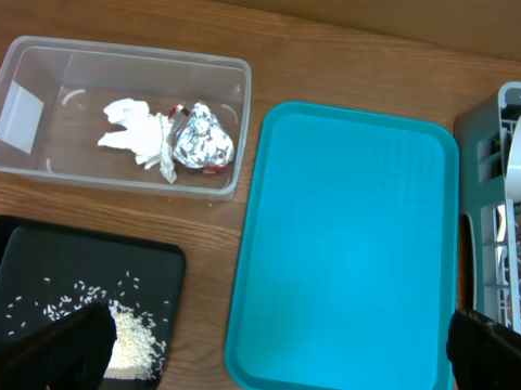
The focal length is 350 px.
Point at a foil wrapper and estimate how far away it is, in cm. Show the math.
Pixel: (202, 142)
Edge pixels: (196, 103), (206, 172)
Apparent size = √((206 - 196)² + (172 - 103)²) = 70 px
Actual size ≈ 9.8 cm
Distance from the camera = focal length × actual size / apparent size = 350 × 9.8 / 70 = 49.0 cm
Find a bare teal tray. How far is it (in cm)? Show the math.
Pixel: (342, 307)
Edge pixels: (242, 243), (456, 255)
Apparent size = √((456 - 242)² + (255 - 243)²) = 214 px
Actual size ≈ 30.9 cm
Distance from the camera = focal length × actual size / apparent size = 350 × 30.9 / 214 = 50.5 cm
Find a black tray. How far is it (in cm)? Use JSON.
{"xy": [28, 250], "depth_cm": 48.1}
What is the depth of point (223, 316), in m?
0.481
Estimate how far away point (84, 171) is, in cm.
51.6
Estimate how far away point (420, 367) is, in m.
0.476
